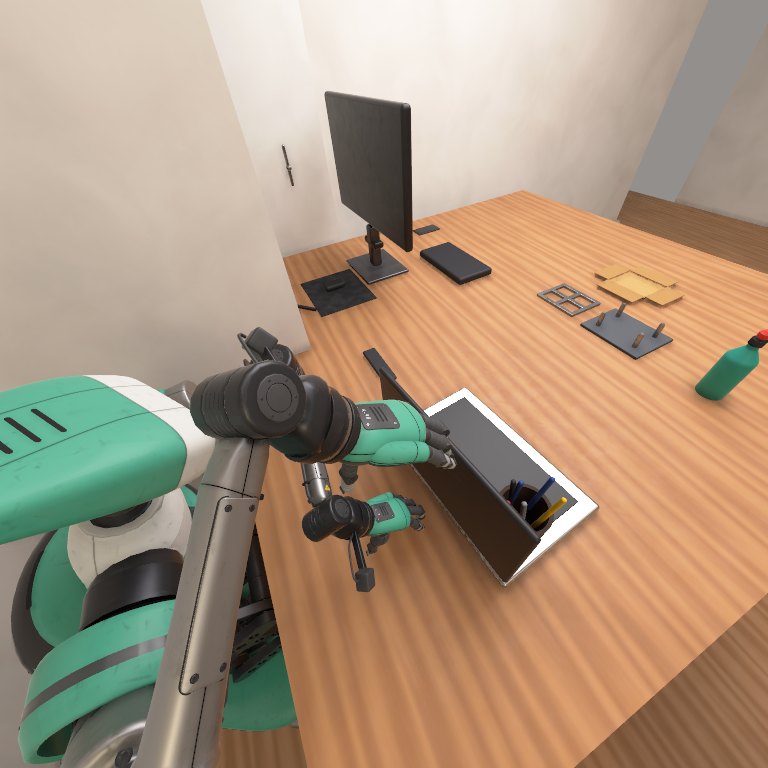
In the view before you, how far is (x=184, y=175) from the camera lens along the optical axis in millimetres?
754

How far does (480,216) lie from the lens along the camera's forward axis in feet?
6.424

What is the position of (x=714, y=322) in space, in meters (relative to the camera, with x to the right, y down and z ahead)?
(1.171, -0.218, 1.152)

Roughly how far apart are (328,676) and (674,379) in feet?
3.923

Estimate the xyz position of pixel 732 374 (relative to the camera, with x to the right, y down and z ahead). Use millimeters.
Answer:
(917, -25, 856)

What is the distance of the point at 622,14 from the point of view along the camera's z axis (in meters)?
2.015

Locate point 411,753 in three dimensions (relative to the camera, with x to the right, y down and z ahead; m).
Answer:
(0.044, 0.588, 0.518)

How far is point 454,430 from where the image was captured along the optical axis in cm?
90.4

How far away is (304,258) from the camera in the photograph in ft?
5.769

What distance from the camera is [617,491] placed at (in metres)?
0.775

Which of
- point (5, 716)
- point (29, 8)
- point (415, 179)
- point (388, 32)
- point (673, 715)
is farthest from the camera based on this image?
point (415, 179)

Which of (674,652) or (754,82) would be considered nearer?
(674,652)

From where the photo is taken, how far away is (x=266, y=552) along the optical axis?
743 mm

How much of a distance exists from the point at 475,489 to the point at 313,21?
2.049 metres

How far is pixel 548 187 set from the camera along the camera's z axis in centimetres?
260.7

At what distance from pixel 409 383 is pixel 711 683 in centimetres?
138.8

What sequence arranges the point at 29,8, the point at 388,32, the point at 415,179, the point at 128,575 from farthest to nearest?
the point at 415,179, the point at 388,32, the point at 29,8, the point at 128,575

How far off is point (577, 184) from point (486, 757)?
3480 millimetres

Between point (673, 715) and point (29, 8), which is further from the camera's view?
point (673, 715)

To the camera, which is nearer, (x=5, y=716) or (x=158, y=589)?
(x=158, y=589)

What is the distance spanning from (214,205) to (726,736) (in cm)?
210.7

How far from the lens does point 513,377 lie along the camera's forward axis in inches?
41.31

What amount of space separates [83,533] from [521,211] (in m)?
2.320
